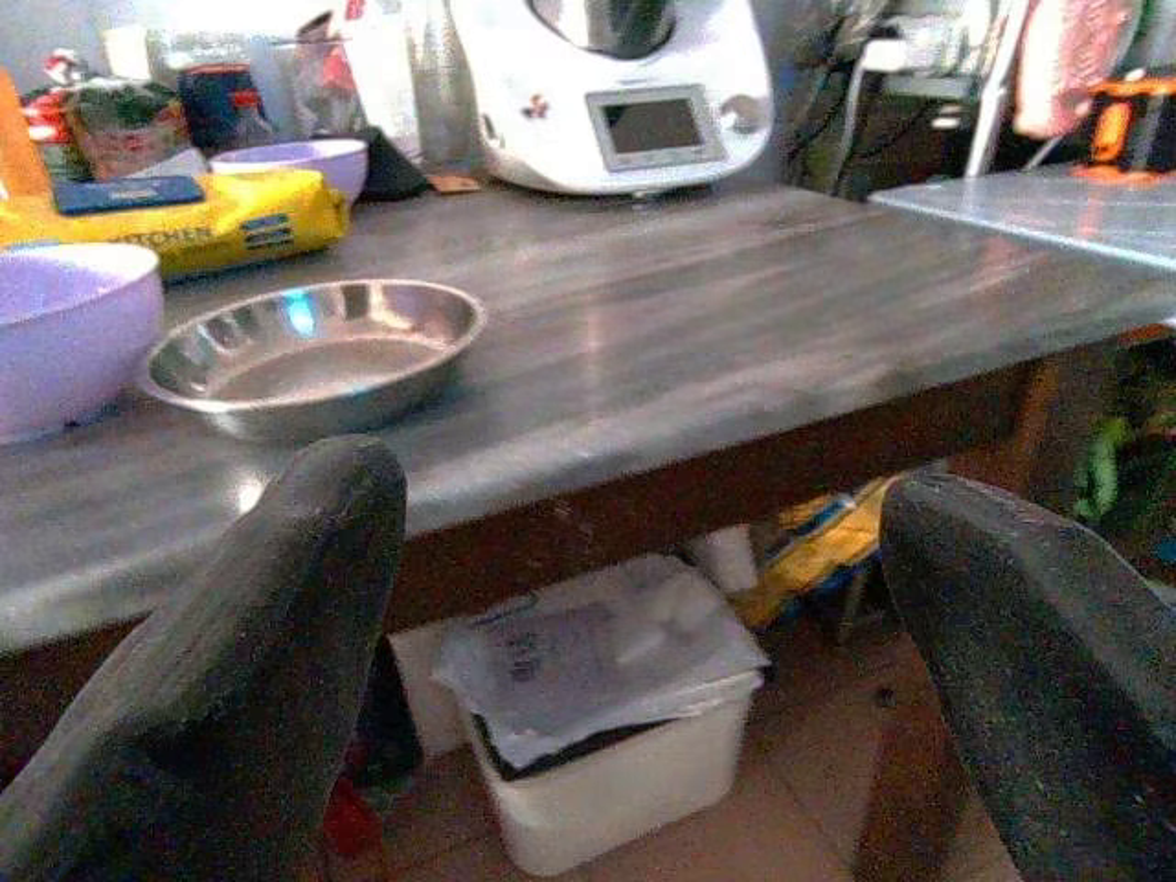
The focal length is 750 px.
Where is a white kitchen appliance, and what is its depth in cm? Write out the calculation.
Position in the image: (618, 96)
Endpoints: (476, 97), (770, 97)
Size in pixels = 770 - 476 = 294 px
Actual size: about 28.5 cm
Depth = focal length * actual size / size in pixels = 750 * 28.5 / 294 = 72.7 cm
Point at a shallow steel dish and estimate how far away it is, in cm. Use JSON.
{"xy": [320, 359], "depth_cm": 37.2}
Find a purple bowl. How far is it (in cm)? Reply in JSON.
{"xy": [79, 304], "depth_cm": 30.2}
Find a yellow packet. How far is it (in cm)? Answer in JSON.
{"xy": [267, 215], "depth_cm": 52.9}
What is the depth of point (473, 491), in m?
0.289
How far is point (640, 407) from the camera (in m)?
0.337
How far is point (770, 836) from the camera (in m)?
0.881
